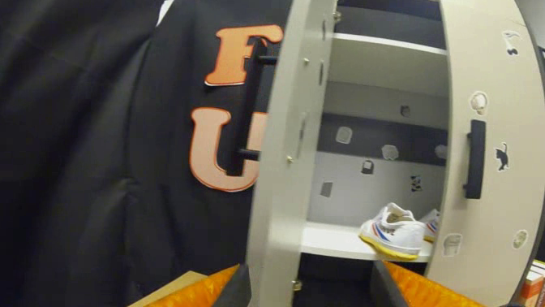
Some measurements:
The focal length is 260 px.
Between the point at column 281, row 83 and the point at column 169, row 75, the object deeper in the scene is the point at column 169, row 75.
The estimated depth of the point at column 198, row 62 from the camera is 955 mm.
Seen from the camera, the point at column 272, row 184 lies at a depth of 183 mm.
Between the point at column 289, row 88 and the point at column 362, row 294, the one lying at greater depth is the point at column 362, row 294.
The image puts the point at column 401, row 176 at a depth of 634 mm.
